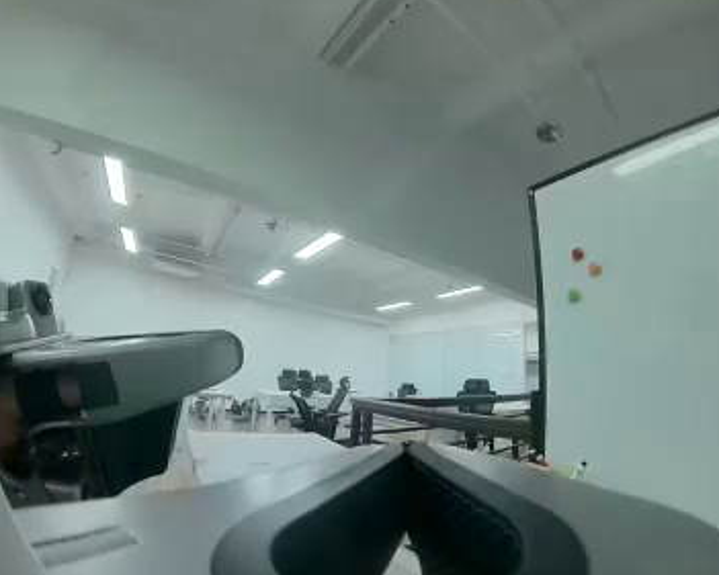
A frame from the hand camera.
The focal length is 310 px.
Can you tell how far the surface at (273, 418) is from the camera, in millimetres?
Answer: Measured from the camera, the surface at (273, 418) is 4624 mm away.
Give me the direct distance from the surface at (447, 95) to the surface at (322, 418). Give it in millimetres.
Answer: Measured in 3D, the distance from the surface at (447, 95) to the surface at (322, 418) is 3623 mm.
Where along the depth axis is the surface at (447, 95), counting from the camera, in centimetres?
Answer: The surface at (447, 95) sits 243.6 cm from the camera.
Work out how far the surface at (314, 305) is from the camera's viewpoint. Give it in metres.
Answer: From where the picture was taken, the surface at (314, 305) is about 6.151 m away.
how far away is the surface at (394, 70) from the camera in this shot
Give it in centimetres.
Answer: The surface at (394, 70) is at a depth of 229.4 cm.
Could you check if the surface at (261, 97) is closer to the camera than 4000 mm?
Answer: yes
